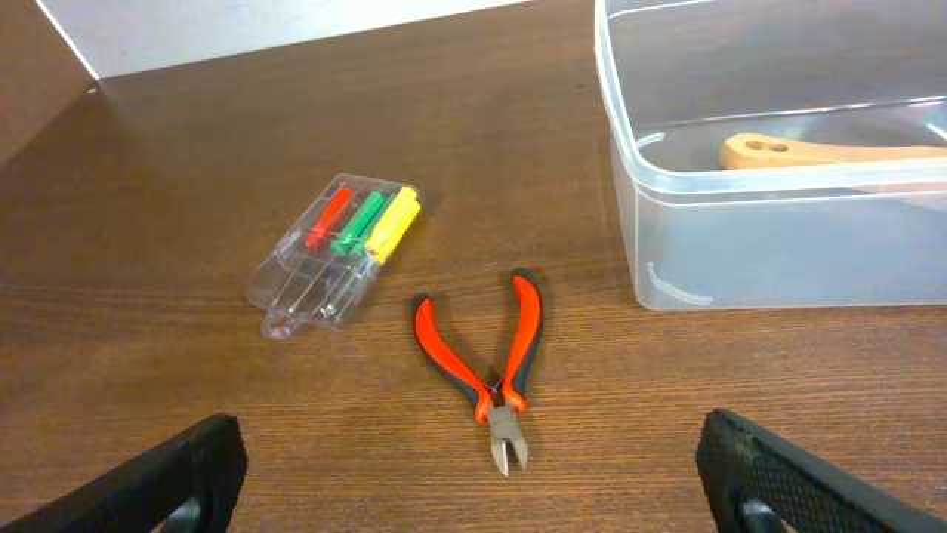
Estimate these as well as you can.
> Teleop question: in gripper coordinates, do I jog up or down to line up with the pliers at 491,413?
In the gripper frame, the vertical direction toward the pliers at 491,413 is down.
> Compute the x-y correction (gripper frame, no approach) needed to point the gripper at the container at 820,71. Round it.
Aligning the claw with the container at 820,71 in the tool frame takes 9 in right and 2 in up.
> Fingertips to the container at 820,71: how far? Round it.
The fingertips are 14 in from the container at 820,71.
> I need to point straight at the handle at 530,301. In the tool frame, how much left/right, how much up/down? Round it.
In the gripper's frame, pointing the fingers straight at the handle at 530,301 calls for a shift of 1 in right and 2 in down.
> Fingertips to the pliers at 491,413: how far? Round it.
The fingertips are 5 in from the pliers at 491,413.
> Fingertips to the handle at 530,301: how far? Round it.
The fingertips are 6 in from the handle at 530,301.
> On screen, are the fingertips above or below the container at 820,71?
In the image, the fingertips are below the container at 820,71.
